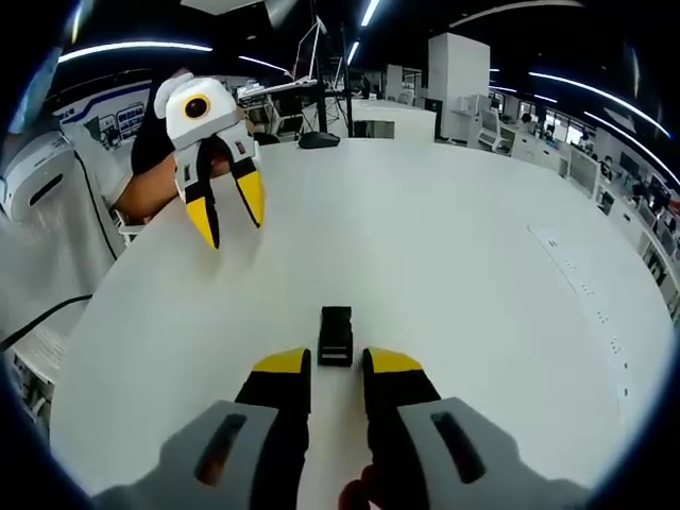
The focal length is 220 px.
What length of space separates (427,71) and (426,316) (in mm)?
6032

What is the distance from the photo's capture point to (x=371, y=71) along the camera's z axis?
4.173 metres

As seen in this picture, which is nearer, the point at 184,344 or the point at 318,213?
the point at 184,344

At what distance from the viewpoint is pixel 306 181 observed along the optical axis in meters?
0.327

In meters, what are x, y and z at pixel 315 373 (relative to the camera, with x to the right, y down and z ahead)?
(-0.014, 0.071, 0.119)

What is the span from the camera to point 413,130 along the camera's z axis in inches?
67.92

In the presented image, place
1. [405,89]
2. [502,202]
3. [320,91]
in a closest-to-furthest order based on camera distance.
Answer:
[502,202] < [320,91] < [405,89]

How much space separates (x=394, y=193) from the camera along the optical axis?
0.937 ft

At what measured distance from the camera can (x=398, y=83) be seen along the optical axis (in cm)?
427.3

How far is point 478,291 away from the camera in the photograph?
158mm

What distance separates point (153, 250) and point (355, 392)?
28.5 cm

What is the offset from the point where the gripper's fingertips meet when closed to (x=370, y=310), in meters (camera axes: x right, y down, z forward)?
(0.010, -0.016, 0.025)

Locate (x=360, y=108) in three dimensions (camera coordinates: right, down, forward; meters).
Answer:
(0.187, -1.274, 1.668)

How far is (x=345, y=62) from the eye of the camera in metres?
1.129

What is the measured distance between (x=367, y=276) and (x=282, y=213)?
0.138 metres

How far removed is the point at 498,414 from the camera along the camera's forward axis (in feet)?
0.271

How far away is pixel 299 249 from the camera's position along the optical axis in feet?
0.673

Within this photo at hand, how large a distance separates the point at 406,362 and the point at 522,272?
0.579ft

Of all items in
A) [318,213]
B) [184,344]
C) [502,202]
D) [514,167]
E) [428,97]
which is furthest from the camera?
[428,97]

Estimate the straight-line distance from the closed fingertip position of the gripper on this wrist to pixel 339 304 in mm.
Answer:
37

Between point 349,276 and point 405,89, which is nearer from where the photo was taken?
point 349,276

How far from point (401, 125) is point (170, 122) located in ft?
6.586

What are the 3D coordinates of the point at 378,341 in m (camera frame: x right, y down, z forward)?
(0.025, 0.056, 0.134)

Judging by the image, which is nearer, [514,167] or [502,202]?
[502,202]

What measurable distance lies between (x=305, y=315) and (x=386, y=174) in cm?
27.1

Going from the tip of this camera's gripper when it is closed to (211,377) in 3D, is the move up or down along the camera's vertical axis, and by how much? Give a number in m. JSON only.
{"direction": "down", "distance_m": 0.025}

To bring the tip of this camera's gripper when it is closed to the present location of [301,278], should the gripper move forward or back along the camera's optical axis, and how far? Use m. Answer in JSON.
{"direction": "forward", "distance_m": 0.050}
